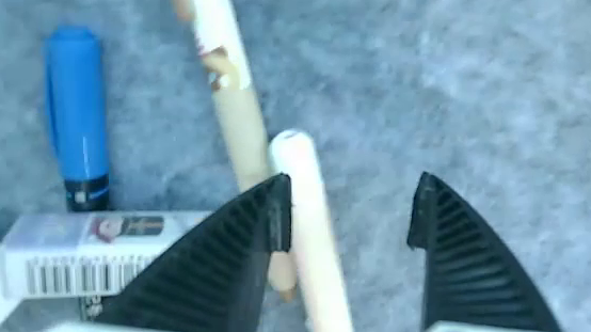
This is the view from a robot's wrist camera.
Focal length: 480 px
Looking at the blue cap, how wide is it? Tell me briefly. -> About 1.5 centimetres.
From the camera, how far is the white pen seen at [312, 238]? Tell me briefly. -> It's 13.0 centimetres away.
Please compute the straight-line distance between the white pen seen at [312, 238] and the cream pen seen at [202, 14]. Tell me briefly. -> I get 6.5 centimetres.
